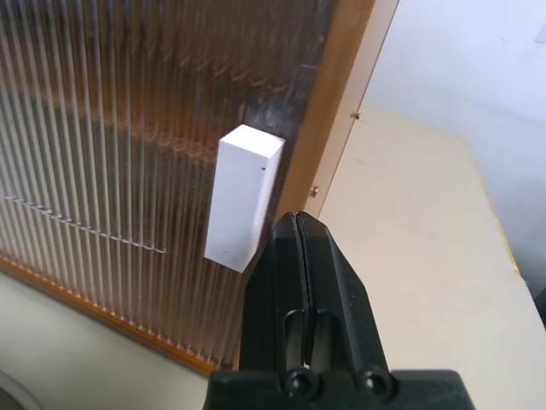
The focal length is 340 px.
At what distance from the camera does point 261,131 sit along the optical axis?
11.4cm

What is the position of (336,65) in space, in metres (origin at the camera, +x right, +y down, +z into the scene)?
(0.019, -0.039, 0.095)

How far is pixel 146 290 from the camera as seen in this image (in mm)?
185

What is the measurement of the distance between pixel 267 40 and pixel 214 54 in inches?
0.73

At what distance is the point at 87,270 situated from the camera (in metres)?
0.214

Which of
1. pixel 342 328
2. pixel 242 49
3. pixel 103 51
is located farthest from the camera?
pixel 103 51

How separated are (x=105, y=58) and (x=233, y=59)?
0.198ft

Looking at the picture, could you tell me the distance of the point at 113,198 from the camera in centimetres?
16.7

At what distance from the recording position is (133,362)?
21.7 centimetres

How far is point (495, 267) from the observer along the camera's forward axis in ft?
1.254

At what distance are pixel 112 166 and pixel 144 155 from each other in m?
0.021

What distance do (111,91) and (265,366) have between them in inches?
4.80

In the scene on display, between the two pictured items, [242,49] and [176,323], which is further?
[176,323]

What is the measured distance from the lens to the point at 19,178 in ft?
0.641

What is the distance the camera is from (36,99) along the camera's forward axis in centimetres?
15.6

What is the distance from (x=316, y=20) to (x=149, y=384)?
0.218 meters

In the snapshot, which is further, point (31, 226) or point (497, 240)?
point (497, 240)

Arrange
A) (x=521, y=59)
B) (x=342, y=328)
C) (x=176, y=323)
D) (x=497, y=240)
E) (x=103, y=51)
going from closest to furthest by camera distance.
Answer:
(x=342, y=328) → (x=103, y=51) → (x=176, y=323) → (x=497, y=240) → (x=521, y=59)

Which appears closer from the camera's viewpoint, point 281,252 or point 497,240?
point 281,252

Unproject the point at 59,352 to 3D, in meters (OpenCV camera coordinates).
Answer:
(-0.133, 0.094, 0.214)

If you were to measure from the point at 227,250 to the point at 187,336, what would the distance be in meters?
0.112

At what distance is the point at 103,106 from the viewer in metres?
0.140

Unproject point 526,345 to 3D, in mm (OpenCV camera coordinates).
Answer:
(228, 125, 300)
